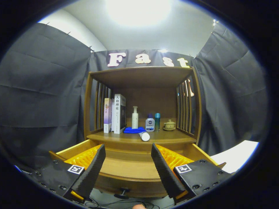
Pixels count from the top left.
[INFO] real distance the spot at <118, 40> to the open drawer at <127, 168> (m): 3.182
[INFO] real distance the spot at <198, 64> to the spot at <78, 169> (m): 1.946
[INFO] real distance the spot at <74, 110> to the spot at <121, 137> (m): 0.722
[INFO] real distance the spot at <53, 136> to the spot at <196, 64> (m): 2.351
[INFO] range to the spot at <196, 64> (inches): 54.2
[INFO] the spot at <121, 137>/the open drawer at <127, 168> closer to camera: open drawer at <127, 168>
